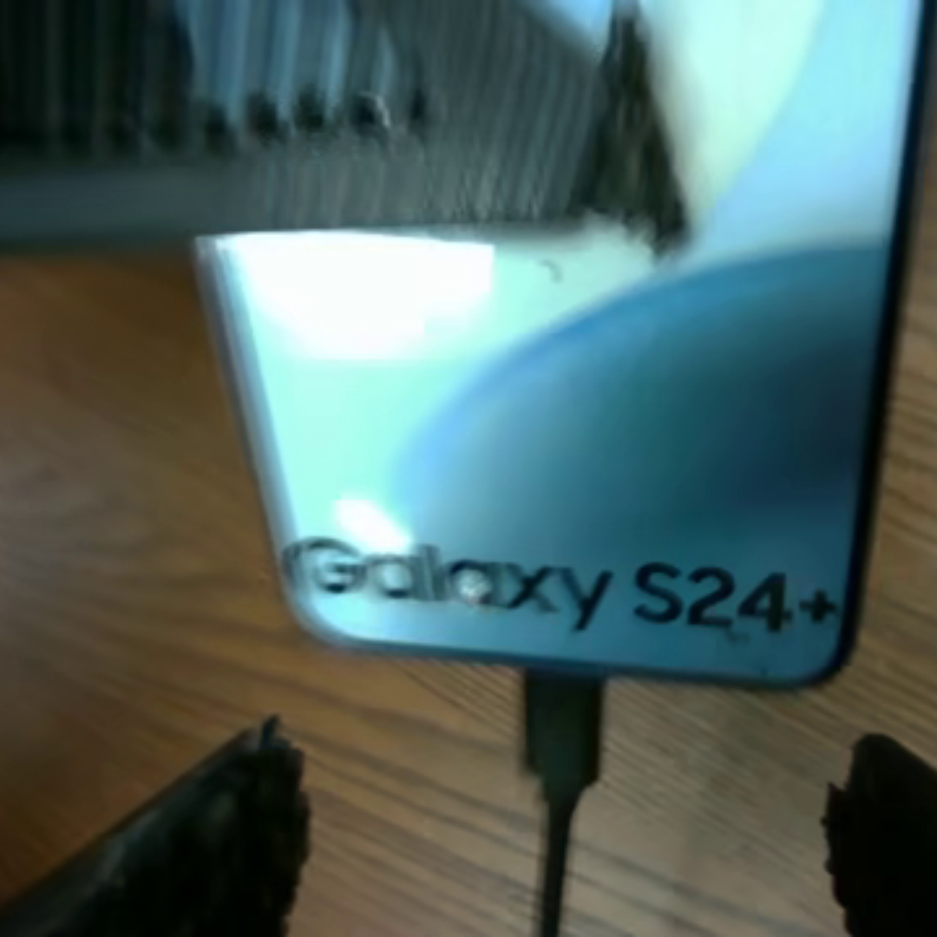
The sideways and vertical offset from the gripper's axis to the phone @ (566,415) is 0.1 inches left and 1.5 inches up.
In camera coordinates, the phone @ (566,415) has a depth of 3.7 inches.
